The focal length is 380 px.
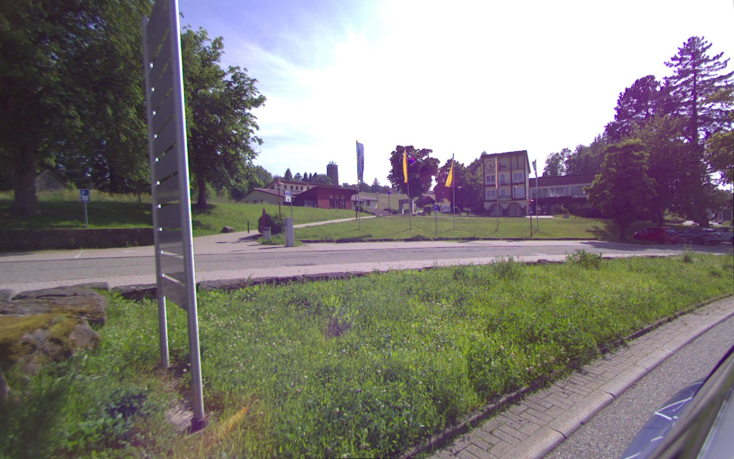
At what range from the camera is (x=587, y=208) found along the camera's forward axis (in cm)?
7800

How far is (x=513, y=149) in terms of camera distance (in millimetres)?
74665

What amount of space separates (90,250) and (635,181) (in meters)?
49.9

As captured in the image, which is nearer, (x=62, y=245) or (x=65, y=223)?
(x=62, y=245)

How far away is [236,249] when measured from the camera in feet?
60.3

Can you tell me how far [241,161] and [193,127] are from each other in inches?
1185

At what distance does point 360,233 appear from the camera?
1185 inches

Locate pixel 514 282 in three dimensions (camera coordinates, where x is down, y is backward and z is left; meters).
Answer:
(0.95, -6.54, -2.63)

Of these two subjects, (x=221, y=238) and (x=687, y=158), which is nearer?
(x=221, y=238)

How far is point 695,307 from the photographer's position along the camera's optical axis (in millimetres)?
6569

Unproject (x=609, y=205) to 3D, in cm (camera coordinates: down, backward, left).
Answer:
(-173, -3472, -2261)

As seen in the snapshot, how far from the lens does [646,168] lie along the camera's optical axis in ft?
125

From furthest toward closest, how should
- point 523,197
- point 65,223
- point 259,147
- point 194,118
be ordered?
point 523,197 → point 259,147 → point 65,223 → point 194,118

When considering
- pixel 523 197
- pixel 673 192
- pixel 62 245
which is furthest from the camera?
pixel 523 197

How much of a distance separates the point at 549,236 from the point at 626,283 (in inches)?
1221

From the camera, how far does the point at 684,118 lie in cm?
3858

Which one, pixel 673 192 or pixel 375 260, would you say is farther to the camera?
pixel 673 192

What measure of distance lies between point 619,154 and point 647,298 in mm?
35539

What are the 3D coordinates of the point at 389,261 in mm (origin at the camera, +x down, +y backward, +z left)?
(1333, -14670, -1057)

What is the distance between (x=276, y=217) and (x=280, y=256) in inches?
381

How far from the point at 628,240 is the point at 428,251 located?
24785 mm

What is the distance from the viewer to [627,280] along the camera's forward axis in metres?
8.27

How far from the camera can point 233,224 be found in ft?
101
